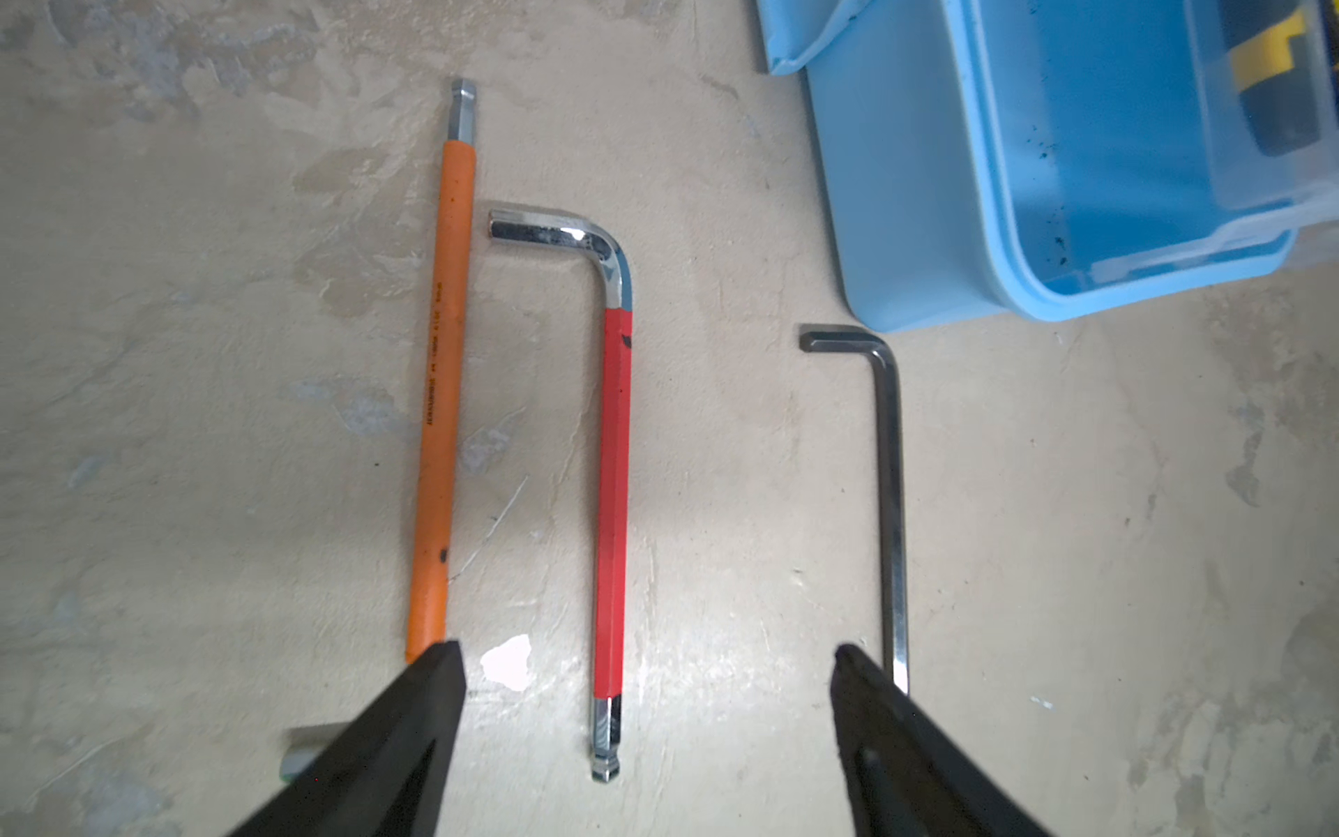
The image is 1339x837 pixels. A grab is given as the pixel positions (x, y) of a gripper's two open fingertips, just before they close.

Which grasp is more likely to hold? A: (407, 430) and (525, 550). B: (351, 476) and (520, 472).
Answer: B

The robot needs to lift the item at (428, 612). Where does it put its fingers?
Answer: [[391, 357], [498, 366]]

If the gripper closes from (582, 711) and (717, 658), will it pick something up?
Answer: No

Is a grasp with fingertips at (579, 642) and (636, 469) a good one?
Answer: No

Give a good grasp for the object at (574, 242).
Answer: [[565, 490], [656, 467]]

